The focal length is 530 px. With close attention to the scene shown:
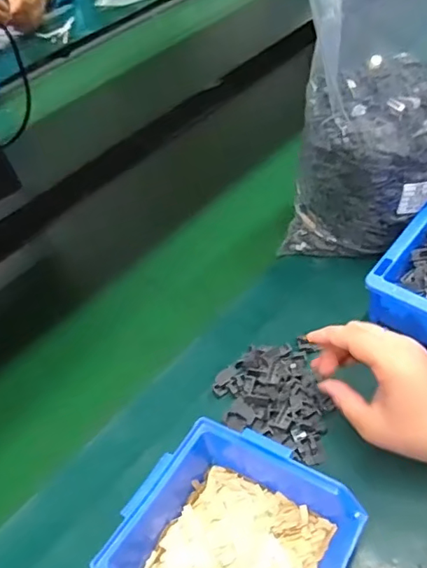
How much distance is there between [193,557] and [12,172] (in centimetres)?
52.9

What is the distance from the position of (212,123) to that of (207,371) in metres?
0.491

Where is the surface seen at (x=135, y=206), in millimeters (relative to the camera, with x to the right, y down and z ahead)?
(-108, -109, 831)

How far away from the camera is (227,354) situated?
492 mm

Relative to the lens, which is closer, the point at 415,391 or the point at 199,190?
the point at 415,391

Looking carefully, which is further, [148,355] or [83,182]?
[83,182]

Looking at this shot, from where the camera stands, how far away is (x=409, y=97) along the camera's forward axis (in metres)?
0.494

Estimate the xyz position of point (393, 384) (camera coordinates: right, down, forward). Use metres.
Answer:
(0.121, 0.068, 0.340)

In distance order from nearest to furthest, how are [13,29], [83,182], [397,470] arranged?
[397,470] < [83,182] < [13,29]

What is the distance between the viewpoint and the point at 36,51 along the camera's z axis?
43.10 inches

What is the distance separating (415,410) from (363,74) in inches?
13.04

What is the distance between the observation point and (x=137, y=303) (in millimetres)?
543

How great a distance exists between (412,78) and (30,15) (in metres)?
0.880

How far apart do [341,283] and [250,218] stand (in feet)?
0.614

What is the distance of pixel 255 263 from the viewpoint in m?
0.581

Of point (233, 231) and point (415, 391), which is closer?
point (415, 391)

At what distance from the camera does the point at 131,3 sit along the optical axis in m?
1.255

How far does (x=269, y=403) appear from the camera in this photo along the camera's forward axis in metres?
0.442

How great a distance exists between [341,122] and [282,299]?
0.572 ft

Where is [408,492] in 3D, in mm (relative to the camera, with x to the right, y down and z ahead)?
(148, 160, 375)

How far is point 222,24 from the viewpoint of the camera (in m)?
0.926

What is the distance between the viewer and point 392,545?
35.5 cm

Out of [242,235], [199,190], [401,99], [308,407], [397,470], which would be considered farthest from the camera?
[199,190]
